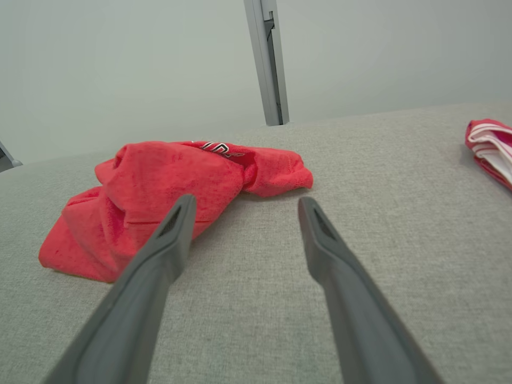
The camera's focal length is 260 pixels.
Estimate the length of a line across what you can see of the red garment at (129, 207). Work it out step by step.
Physical size ≈ 20.1 cm
Opposite edges: (40, 250), (256, 147)
Size in pixels = √((256 - 40)² + (250 - 147)²) = 239 px
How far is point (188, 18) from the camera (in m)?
0.595
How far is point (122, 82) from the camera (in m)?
0.702
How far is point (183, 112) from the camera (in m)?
0.728
